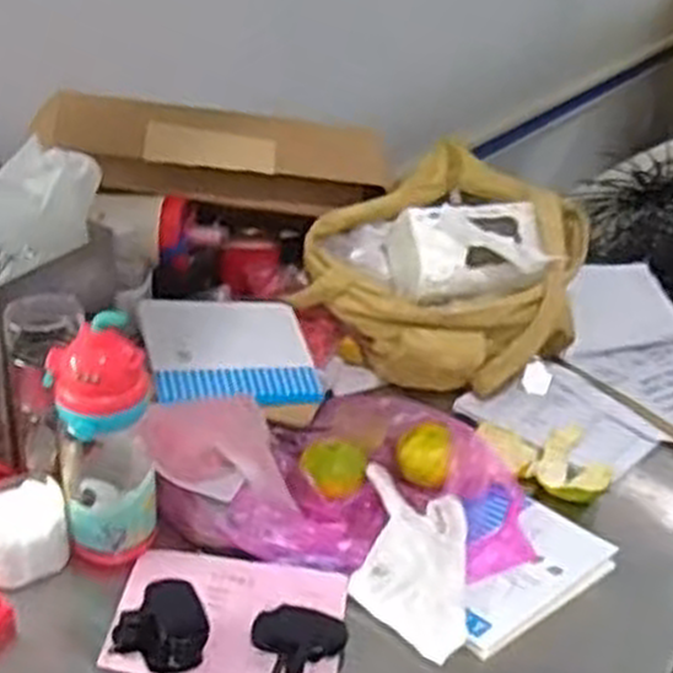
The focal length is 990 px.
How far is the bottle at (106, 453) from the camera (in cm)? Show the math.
Edges: (87, 322), (127, 562)
Actual span ≈ 19.8 cm
Apparent span = √((127 - 87)² + (562 - 322)²) = 243 px
Depth = focal length · actual span / apparent span = 990 · 19.8 / 243 = 80.7 cm
